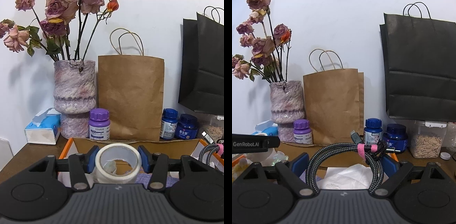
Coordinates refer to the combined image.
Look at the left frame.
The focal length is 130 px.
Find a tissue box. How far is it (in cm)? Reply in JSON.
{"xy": [41, 129], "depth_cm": 32.3}
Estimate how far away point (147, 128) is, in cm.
39.0
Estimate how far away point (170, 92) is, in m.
0.44
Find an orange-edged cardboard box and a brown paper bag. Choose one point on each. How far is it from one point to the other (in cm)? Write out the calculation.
Orange-edged cardboard box: pixel (67, 144), depth ≈ 23.6 cm
Brown paper bag: pixel (130, 97), depth ≈ 37.0 cm
Difference in the image plane ≈ 17.1 cm
Depth difference = 37.0 - 23.6 = 13.4 cm
Distance = √(difference in the image plane² + depth difference²) = √(17.1² + 13.4²) = 21.7 cm
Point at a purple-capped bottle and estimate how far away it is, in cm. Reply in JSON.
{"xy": [99, 126], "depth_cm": 34.4}
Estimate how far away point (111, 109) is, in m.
0.40
